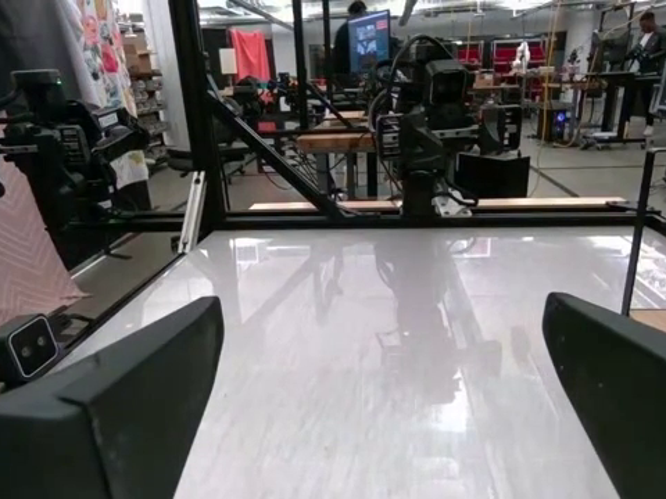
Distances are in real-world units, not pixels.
Prompt: Estimate the distance that separates the point at (143, 53) and the point at (451, 448). Tell me briefly.
Response: ~4273 millimeters

Prompt: Checking: how far is the point at (633, 329) from my camera right now? Tell me briefly.
Response: Somewhere near 84 millimeters.

Prompt: Need depth of the point at (185, 268) from the camera. Tell me briefly.
Response: 702 millimeters.

Prompt: Farther one, the point at (196, 25) or the point at (550, 32)? Answer in a sentence.
Response: My answer is the point at (550, 32).

Prompt: How far off is the point at (143, 53) from whoever took this picture? Tell me briefly.
Response: Depth: 3816 millimeters.

Prompt: Work out which of the point at (522, 351) and the point at (451, 448) is closer to the camera. Tell me briefly.
Response: the point at (451, 448)

Prompt: Distance from the point at (196, 25) to the point at (522, 351)? Tell me briefly.
Response: Roughly 717 millimeters in a straight line.

Prompt: Can you measure the point at (185, 268) to the point at (550, 32)? Tell me briefly.
Response: Around 4460 millimeters.

